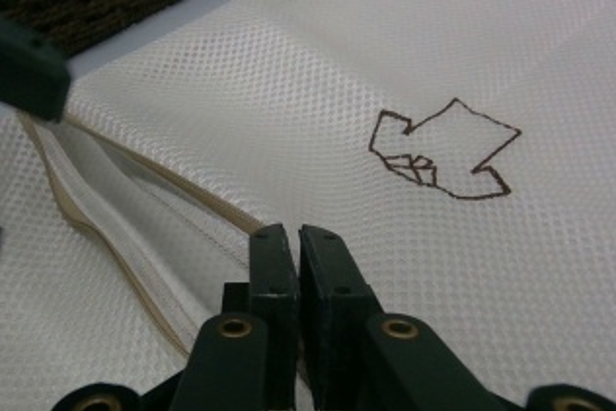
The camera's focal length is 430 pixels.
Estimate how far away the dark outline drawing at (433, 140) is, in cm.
17.3
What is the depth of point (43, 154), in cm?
18.1
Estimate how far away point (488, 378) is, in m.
0.111
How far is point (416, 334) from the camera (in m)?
0.068
